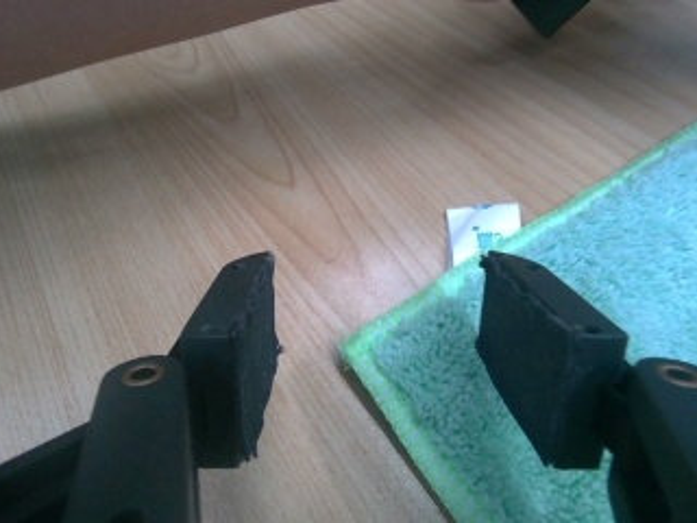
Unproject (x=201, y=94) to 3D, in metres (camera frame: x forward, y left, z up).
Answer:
(0.178, 0.056, 0.063)

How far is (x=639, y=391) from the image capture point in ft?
0.208

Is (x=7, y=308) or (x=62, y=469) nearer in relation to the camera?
(x=62, y=469)

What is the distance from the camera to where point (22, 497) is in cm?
5.5

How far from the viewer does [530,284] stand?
0.083 m

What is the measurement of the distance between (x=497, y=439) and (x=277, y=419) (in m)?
0.050

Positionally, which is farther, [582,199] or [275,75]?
[275,75]

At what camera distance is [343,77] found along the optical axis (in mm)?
180

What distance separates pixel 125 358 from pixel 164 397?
70 mm

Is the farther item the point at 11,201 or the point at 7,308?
the point at 11,201

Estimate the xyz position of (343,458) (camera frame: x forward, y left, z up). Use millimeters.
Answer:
(106, 1, -44)

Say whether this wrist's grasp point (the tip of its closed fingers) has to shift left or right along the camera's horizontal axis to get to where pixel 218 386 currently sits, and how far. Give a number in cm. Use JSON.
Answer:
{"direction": "left", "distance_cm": 2.5}

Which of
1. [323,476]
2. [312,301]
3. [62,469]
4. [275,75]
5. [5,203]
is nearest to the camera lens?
[62,469]

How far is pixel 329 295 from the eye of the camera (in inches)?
5.07

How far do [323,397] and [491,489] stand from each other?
0.042 m

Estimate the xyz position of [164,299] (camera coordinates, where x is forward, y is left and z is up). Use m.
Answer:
(0.130, 0.051, -0.011)

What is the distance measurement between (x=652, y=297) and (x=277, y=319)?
0.098 metres

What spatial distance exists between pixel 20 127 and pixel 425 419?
17.6 centimetres

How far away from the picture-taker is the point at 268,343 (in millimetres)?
90

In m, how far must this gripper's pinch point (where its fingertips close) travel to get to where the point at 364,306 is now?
0.015

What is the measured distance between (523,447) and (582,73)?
0.141 meters

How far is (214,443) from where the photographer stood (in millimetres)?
71

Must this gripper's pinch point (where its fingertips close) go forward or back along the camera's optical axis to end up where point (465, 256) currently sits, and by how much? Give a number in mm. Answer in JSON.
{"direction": "forward", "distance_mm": 21}

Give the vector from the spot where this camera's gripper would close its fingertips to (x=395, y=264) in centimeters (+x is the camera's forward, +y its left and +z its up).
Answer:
(2.1, -0.7, 0.5)

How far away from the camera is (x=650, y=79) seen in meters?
0.173

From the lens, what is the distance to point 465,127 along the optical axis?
16.3 cm

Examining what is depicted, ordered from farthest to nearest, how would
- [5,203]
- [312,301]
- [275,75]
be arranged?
[275,75], [5,203], [312,301]
